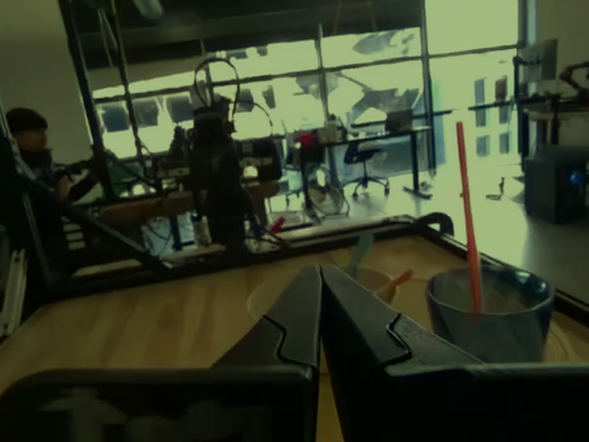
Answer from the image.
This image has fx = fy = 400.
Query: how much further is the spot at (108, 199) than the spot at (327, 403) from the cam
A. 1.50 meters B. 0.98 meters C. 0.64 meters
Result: A
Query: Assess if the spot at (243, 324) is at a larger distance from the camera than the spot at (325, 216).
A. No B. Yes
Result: A
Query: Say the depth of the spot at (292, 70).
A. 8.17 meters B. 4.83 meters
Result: B
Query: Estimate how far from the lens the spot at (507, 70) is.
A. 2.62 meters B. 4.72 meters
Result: B
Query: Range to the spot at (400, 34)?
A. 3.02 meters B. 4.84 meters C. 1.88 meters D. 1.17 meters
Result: B
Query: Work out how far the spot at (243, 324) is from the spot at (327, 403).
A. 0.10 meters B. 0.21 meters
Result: B
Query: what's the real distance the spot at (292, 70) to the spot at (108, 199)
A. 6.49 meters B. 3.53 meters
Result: B
